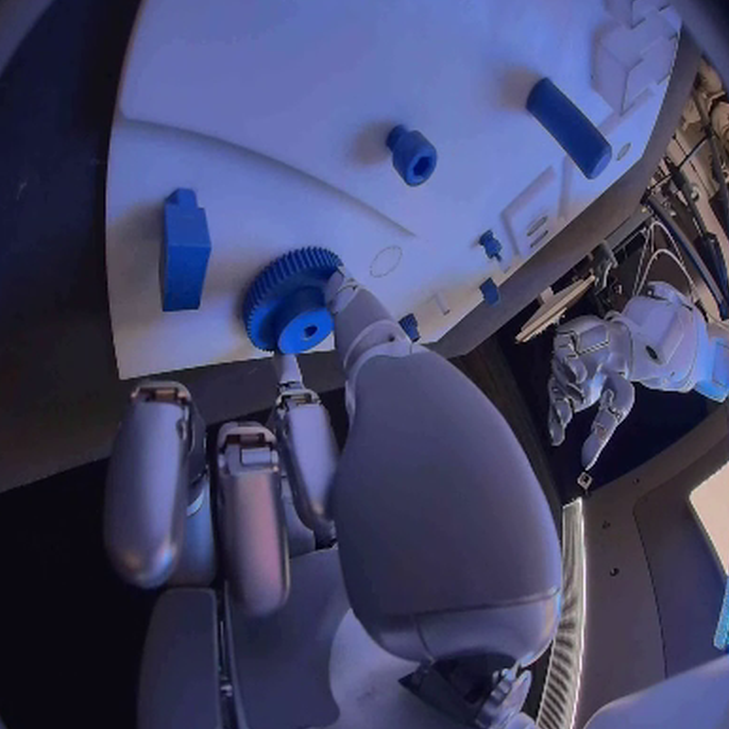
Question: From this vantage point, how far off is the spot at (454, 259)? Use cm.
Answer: 19.7 centimetres

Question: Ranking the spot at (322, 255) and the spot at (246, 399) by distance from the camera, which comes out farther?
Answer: the spot at (246, 399)

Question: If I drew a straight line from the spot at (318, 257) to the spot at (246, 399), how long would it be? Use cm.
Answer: 15.6 centimetres

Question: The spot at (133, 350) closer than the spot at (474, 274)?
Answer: yes

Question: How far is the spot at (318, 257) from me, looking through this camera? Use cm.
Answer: 11.2 centimetres

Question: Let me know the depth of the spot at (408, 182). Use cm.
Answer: 7.2 centimetres

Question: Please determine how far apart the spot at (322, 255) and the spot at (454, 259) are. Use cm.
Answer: 12.7 centimetres

